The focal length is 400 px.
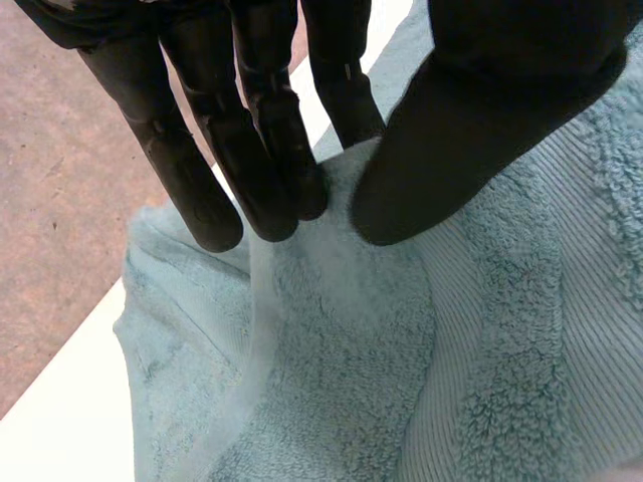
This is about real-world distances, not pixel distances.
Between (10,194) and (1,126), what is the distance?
0.255ft

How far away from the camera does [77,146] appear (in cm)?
49.2

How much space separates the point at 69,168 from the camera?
0.49 meters

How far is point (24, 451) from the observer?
360mm

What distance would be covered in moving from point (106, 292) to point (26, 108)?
0.24m

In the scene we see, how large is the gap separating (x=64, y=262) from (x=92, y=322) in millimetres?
86

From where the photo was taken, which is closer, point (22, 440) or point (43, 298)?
point (22, 440)

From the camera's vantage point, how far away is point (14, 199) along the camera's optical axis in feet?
1.50

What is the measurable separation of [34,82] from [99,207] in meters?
0.16

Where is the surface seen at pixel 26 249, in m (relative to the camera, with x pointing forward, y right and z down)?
(0.464, -0.352, 0.006)

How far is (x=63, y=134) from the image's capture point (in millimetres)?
483

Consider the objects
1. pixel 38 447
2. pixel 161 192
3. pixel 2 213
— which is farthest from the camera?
pixel 161 192

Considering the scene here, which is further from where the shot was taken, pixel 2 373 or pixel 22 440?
pixel 2 373

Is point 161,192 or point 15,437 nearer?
point 15,437

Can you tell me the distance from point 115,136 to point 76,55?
0.10 meters

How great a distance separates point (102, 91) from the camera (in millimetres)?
508

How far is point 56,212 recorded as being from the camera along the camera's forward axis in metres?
0.48

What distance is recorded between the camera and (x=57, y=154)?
479mm

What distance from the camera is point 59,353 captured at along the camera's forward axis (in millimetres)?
471

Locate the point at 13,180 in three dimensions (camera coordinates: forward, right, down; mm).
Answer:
(455, -360, -75)

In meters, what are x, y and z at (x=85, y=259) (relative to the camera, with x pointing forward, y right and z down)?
(0.502, -0.303, 0.020)

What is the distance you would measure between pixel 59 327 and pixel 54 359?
0.04m

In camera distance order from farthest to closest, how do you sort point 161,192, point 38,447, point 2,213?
point 161,192 → point 2,213 → point 38,447
